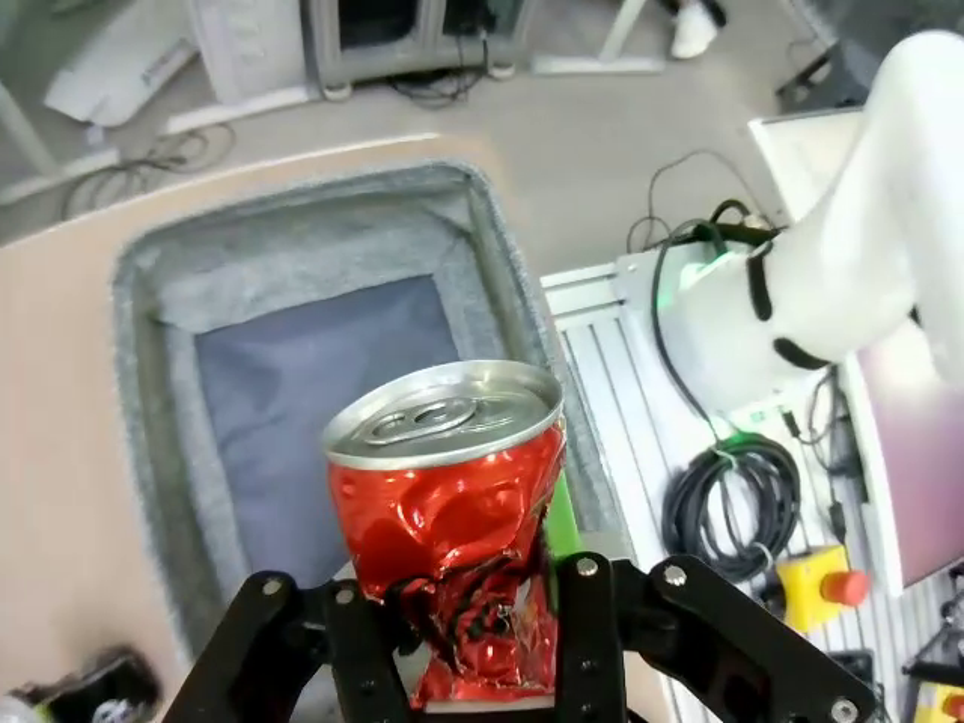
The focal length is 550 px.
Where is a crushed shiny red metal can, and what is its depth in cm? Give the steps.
Pixel: (446, 526)
Opposite edges: (346, 540), (543, 527)
Span in the image = √((543 - 346)² + (540 - 527)²) = 197 px
True span ≈ 4.4 cm
Depth = focal length × true span / span in the image = 550 × 4.4 / 197 = 12.3 cm
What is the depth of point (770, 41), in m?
1.842
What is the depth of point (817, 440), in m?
0.534
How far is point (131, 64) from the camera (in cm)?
120.0
